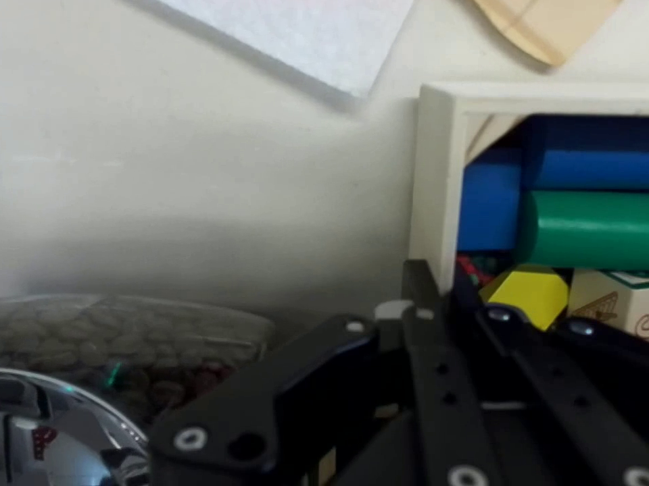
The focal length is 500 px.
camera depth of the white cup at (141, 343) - Can't see any white cup.
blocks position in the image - (611, 229)
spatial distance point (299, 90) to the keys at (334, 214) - No keys in this image.
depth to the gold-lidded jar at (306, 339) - Not in this picture.
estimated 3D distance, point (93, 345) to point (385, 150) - 12.9 cm.
